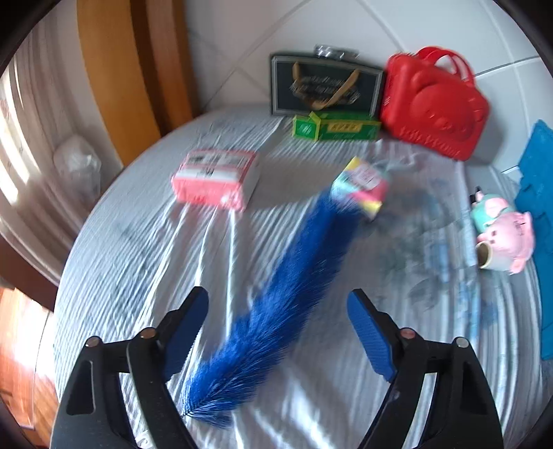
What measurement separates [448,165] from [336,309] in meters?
0.478

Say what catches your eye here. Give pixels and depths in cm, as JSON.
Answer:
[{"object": "striped bed sheet", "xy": [145, 262], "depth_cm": 25.6}, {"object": "long blue bristly brush", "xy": [270, 311], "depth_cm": 20.8}]

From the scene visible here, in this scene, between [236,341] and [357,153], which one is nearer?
[236,341]

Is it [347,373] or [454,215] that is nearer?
[347,373]

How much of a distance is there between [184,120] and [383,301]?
716 millimetres

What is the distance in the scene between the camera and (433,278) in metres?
0.226

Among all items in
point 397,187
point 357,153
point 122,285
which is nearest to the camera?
point 122,285

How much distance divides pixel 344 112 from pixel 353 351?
509 mm

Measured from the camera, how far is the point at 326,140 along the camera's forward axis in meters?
0.425

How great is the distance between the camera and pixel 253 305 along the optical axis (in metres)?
0.223

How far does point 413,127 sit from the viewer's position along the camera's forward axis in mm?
384

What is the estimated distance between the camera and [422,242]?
0.858ft

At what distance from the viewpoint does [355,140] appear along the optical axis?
1.410ft

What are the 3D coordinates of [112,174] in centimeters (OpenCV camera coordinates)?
(-91.3, -31.8, 90.5)

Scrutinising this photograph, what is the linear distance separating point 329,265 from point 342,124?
32.5 centimetres

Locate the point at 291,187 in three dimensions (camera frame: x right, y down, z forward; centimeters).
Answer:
(2.4, -6.9, 33.4)

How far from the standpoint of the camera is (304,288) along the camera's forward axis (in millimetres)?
225

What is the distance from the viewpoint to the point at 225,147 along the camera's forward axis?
0.414 meters
